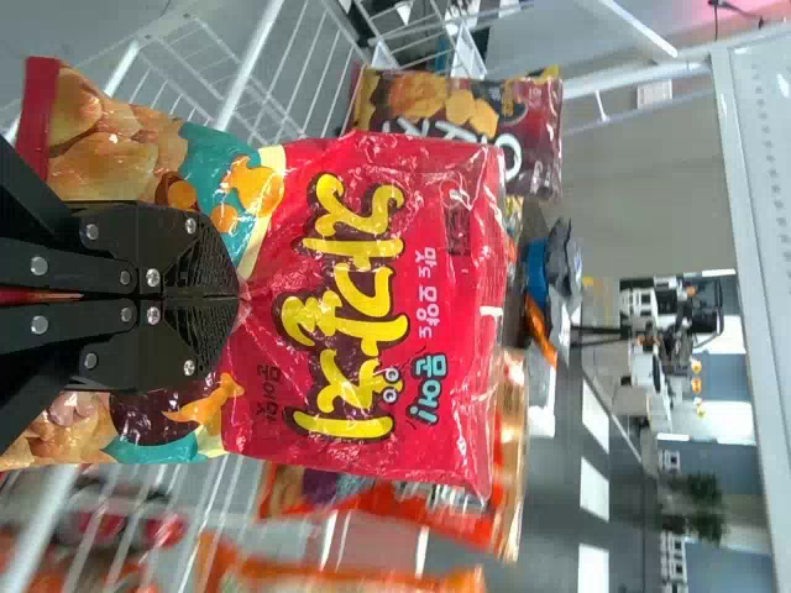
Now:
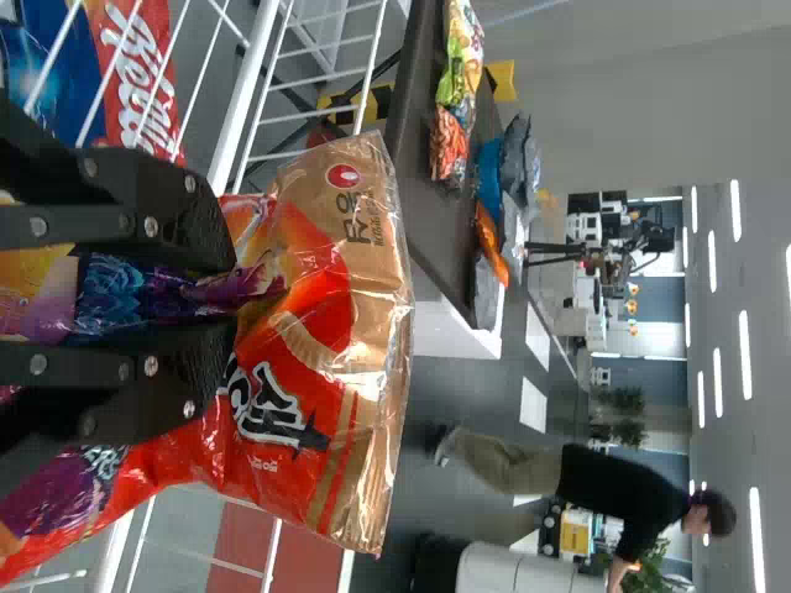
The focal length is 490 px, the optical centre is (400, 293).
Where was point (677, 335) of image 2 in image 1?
[751, 417]
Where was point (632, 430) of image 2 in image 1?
[710, 523]
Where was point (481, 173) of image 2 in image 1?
[529, 270]
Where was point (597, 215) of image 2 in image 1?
[651, 291]
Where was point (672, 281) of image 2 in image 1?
[739, 358]
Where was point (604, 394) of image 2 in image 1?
[675, 481]
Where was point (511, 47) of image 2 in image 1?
hidden
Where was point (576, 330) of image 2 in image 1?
[637, 409]
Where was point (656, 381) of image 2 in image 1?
[732, 467]
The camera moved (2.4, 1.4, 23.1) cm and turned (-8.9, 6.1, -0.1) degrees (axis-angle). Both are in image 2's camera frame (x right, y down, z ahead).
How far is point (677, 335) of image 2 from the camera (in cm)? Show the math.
Match in image 1: (751, 417)
Lens distortion: small
Corrected for the turn = (751, 417) rotated by (8.9, -6.1, 0.1) degrees = (670, 334)
Disparity in x = 670 - 677 = -7 px, too small to triangulate
Depth ≈ 690.0 cm
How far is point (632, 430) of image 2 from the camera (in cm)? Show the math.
Match in image 1: (710, 523)
Lens distortion: small
Corrected for the turn = (710, 523) rotated by (8.9, -6.1, 0.1) degrees = (627, 426)
Disparity in x = 627 - 632 = -5 px, too small to triangulate
Depth ≈ 708.8 cm
